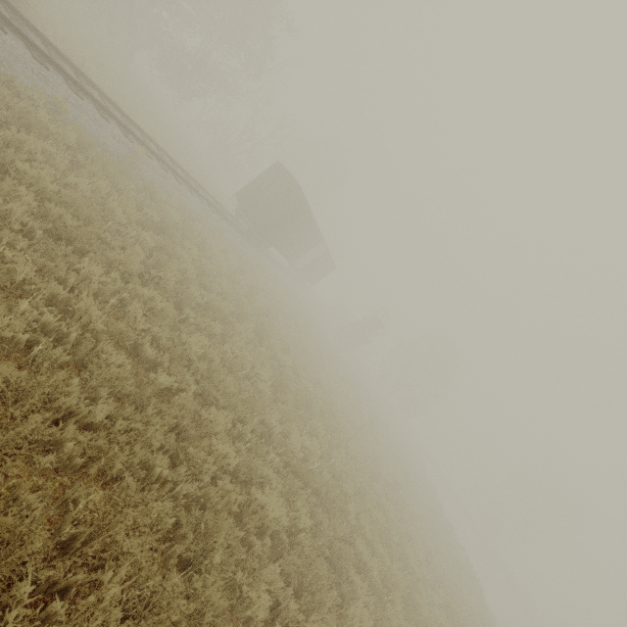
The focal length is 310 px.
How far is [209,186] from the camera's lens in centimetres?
2372

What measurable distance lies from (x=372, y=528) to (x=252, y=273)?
13001mm

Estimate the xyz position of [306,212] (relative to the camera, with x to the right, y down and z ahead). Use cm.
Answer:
(-50, -693, 2142)

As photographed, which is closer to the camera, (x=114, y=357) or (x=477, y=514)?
(x=114, y=357)

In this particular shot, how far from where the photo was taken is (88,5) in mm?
20500

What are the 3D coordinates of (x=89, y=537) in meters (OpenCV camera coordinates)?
(-2.17, 2.17, 3.04)

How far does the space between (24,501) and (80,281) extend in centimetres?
356

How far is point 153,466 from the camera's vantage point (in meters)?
4.17

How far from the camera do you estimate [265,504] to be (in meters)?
5.47

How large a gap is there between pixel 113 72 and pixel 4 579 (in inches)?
936

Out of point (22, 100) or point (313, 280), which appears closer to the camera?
point (22, 100)

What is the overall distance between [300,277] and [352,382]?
1436 cm

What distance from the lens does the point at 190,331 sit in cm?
733

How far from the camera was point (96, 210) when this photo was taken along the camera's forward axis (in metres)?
6.81

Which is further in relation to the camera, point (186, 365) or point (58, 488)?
point (186, 365)

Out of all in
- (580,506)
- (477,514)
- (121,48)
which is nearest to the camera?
(121,48)

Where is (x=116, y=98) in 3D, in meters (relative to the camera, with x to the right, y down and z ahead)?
(-8.48, -9.24, 13.47)

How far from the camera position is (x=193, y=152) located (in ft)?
92.8

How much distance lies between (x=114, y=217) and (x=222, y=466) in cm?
609

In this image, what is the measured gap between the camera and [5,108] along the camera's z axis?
255 inches

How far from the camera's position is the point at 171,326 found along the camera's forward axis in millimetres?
7266

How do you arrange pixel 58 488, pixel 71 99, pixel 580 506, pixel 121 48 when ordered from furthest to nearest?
pixel 580 506 → pixel 121 48 → pixel 71 99 → pixel 58 488

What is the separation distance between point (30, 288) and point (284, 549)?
5656 millimetres
